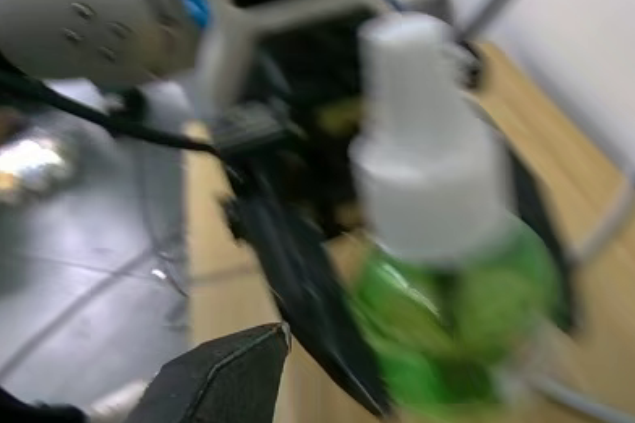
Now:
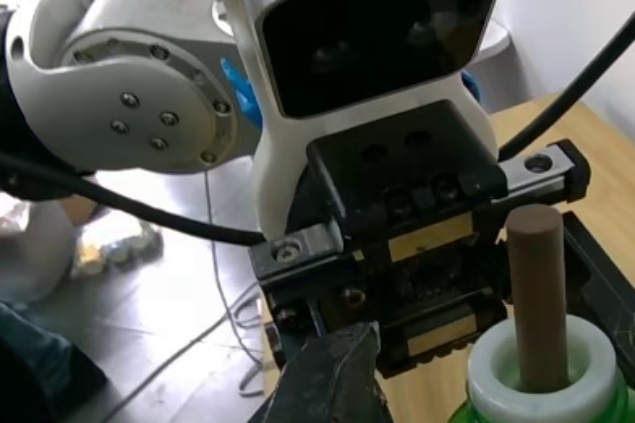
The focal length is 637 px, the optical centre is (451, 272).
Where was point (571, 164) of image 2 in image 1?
moved
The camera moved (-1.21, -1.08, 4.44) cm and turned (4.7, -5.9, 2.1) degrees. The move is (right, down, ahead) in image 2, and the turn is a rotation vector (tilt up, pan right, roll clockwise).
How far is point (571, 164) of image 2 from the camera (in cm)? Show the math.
Same point in image 1: it moved, so can't triangulate
Estimated depth ~ 14.4 cm
